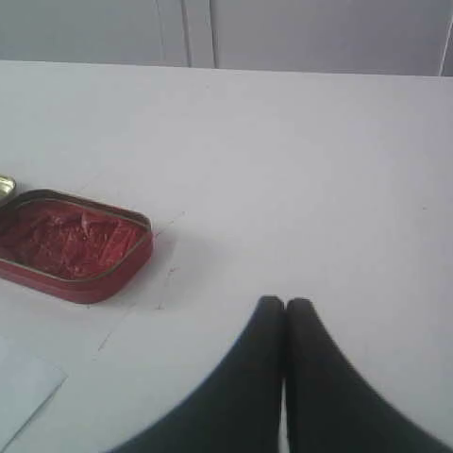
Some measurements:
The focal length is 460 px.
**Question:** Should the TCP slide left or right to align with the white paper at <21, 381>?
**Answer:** Left.

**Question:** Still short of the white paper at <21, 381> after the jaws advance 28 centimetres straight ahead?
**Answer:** No.

